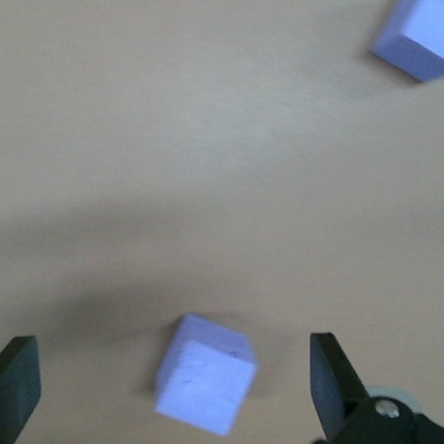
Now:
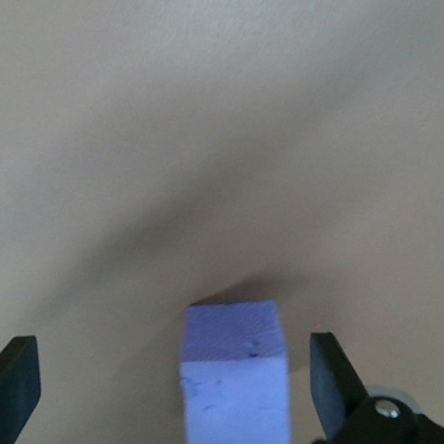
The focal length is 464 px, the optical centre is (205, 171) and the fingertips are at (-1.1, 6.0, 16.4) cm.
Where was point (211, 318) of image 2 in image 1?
[203, 326]
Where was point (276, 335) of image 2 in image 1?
[248, 353]
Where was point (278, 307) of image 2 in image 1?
[248, 338]
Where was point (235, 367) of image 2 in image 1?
[220, 359]
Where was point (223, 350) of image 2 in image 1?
[215, 345]
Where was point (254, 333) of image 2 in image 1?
[234, 345]
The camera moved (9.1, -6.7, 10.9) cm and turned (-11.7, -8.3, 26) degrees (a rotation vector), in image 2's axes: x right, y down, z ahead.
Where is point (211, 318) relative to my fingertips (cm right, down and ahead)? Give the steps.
Same point in image 1: (203, 326)
Lens distortion: small
With the camera's turn undone = (203, 326) rotated by (11.7, 8.3, -26) degrees = (313, 202)
Disparity in y = 202 - 318 = -116 px
Pixels from centre = 202 - 171 = 31 px
Depth = (focal length × move down - pixels from centre × move ahead) / disparity = (464 × (-6.7) - 31 × 10.9) / (-116) = (-3108.8 - 337.9) / (-116) = -3446.7 / (-116) = 29.7 cm
Right of the camera = (x - centre x) × depth / focal length = (211 - 205) × 29.7 / 464 = 0.4 cm
Down from the camera = (y - centre y) × depth / focal length = (318 - 171) × 29.7 / 464 = 9.4 cm
From the fingertips = (right, down, depth) - fingertips = (0.4, 9.4, 29.7) - (-1.1, 6.0, 16.4) = (1.5, 3.4, 13.3) cm
Between the fingers? no
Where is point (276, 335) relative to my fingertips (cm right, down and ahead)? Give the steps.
Same point in image 1: (248, 353)
Lens distortion: small
With the camera's turn undone = (248, 353) rotated by (11.7, 8.3, -26) degrees = (365, 207)
Disparity in y = 207 - 335 = -128 px
Pixels from centre = 207 - 171 = 36 px
Depth = (focal length × move down - pixels from centre × move ahead) / disparity = (464 × (-6.7) - 36 × 10.9) / (-128) = (-3108.8 - 392.4) / (-128) = -3501.2 / (-128) = 27.4 cm
Right of the camera ≈ 4.2 cm
Down from the camera ≈ 9.8 cm
From the fingertips = (right, down, depth) - fingertips = (4.2, 9.8, 27.4) - (-1.1, 6.0, 16.4) = (5.3, 3.8, 11.0) cm
Between the fingers? no
